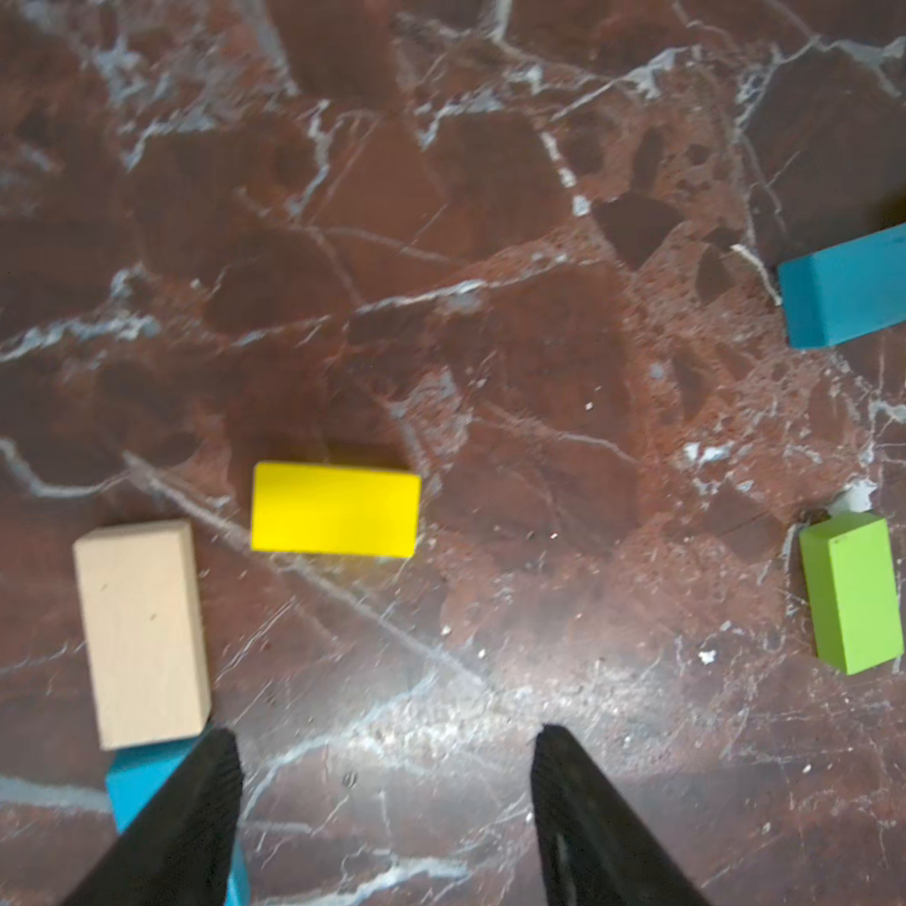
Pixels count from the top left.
[request] Question for the scene: gripper goes 20 cm ahead in its facing direction — is the yellow block at (334, 510) still beyond it?
[reply] No.
[request] would 10 cm of forward travel leave the gripper short of the lone green block at (850, 592)
[reply] No.
[request] How far ahead of your fingertips is the tan block at (141, 633), counting only the way the gripper faces? No need to be exact.
[reply] ~5 cm.
[request] Where does the lone green block at (850, 592) sit laterally compared with the fingertips? No need to be exact.
[reply] 17 cm right.
